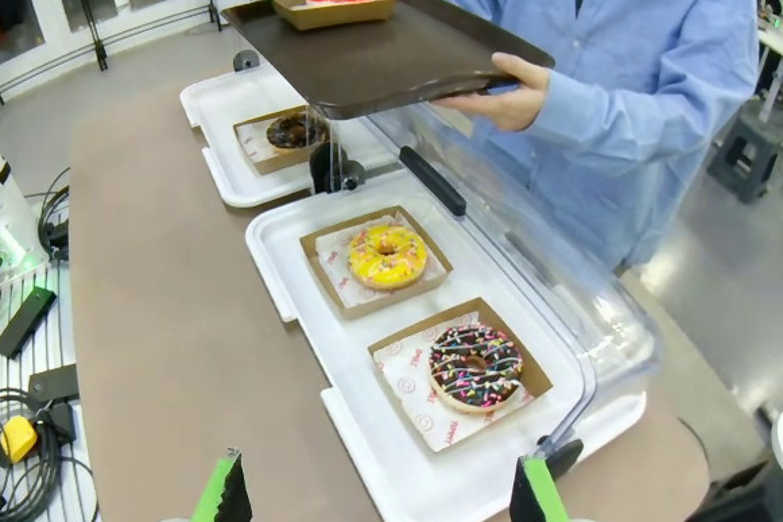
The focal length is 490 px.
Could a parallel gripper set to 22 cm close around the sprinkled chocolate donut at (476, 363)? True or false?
True

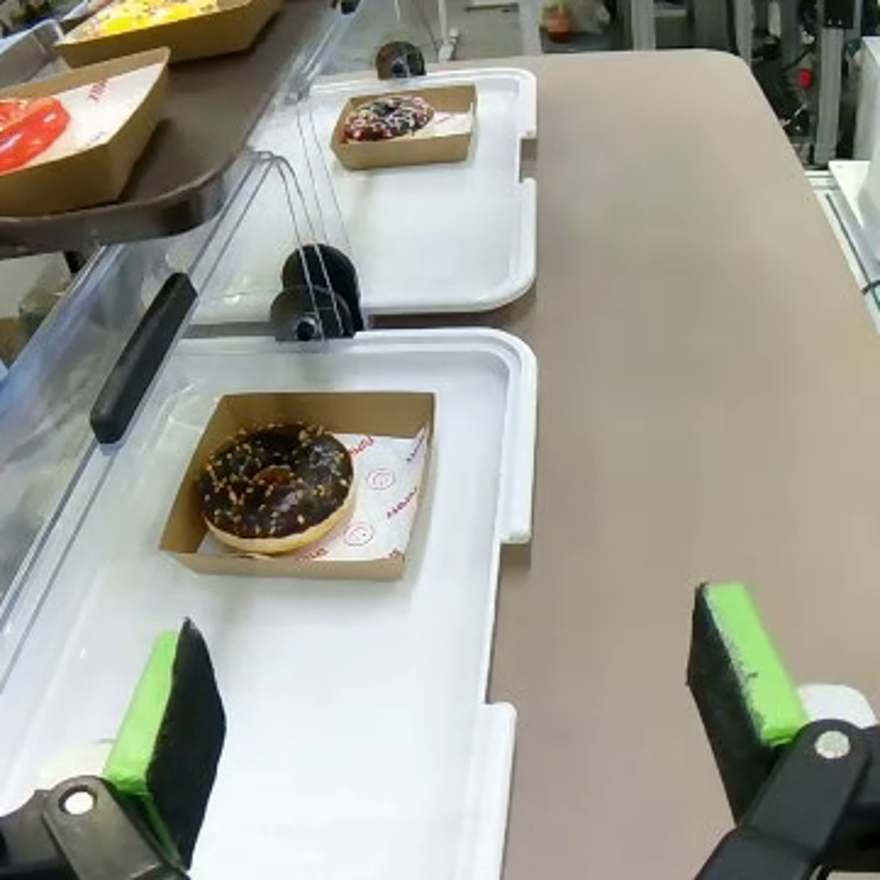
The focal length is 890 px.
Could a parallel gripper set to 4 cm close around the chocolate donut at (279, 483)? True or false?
False

